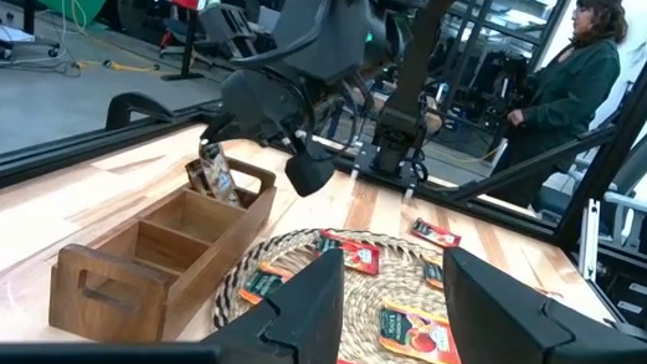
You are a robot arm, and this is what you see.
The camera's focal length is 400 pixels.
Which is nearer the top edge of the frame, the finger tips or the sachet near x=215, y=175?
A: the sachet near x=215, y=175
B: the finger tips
A: the sachet near x=215, y=175

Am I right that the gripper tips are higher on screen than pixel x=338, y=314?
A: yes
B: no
A: yes

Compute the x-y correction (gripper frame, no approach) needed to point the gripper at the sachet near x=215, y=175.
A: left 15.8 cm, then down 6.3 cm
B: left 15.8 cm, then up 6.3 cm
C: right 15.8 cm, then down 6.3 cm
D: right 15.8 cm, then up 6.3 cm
A: left 15.8 cm, then down 6.3 cm

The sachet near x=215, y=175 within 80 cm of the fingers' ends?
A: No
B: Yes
B: Yes

